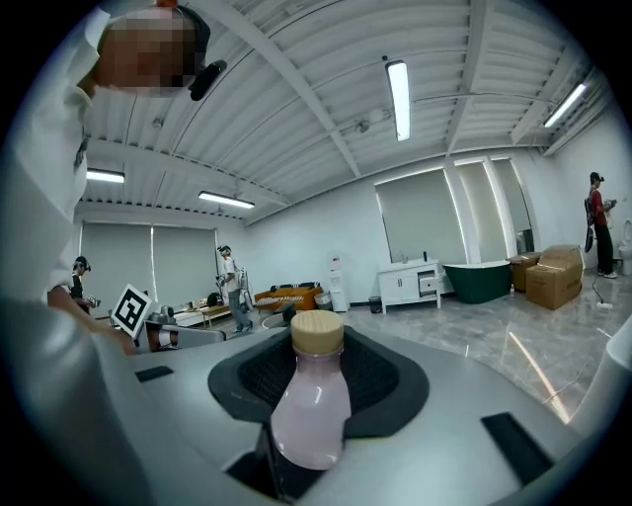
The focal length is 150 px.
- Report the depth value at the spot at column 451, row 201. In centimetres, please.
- That's 232.3 centimetres.
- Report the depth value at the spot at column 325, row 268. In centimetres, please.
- That's 356.5 centimetres.
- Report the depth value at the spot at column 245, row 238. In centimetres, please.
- That's 472.2 centimetres.
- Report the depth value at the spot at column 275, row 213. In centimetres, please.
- That's 424.8 centimetres.
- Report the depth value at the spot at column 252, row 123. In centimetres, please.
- That's 142.2 centimetres.
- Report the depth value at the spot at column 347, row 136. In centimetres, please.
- That's 197.1 centimetres.
